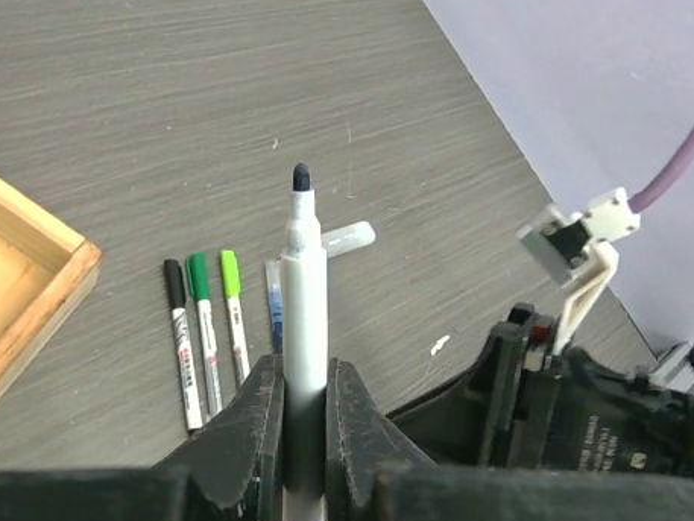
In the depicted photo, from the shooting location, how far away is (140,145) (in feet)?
1.656

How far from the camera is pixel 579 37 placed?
0.732 meters

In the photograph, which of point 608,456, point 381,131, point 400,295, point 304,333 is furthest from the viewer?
point 381,131

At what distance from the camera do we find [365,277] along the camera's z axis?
1.835 feet

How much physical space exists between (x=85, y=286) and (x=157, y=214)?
0.100 meters

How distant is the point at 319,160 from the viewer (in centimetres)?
59.6

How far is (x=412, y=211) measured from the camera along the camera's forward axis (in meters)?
0.626

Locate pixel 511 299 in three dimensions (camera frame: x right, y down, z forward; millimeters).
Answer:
(173, 43, 641)

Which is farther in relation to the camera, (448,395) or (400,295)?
(400,295)

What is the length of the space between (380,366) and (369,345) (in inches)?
0.82

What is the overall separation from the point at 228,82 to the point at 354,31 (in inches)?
7.91

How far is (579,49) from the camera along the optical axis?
2.417 feet

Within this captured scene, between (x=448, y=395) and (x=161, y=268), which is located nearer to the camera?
(x=448, y=395)

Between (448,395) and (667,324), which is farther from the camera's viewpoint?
(667,324)

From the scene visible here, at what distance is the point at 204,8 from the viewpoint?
61.1cm

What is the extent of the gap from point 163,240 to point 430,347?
0.856 ft

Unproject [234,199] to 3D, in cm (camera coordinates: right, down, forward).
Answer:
(-10.0, -5.3, 52.7)

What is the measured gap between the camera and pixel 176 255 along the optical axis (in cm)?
47.5

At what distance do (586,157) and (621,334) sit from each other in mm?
225

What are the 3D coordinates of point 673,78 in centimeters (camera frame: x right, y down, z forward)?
(35.1, -19.5, 67.7)

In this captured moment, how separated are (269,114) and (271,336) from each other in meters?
0.230

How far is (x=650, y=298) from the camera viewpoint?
0.772m

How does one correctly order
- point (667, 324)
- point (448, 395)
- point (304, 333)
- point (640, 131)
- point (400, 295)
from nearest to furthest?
point (304, 333), point (448, 395), point (400, 295), point (640, 131), point (667, 324)
